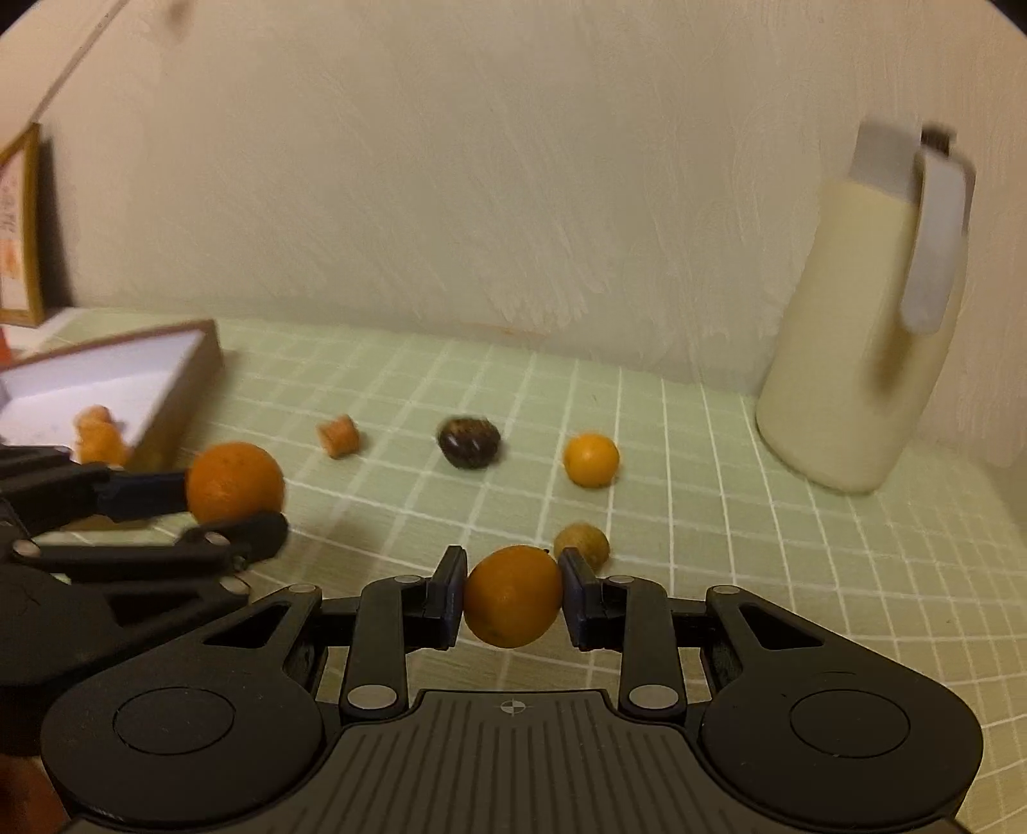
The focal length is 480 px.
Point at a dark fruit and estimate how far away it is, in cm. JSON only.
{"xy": [468, 441], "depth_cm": 29.1}
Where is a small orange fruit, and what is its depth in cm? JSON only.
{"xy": [515, 589], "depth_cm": 12.4}
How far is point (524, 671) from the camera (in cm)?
19.8
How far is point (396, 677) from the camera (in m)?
0.062
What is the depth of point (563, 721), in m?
0.054
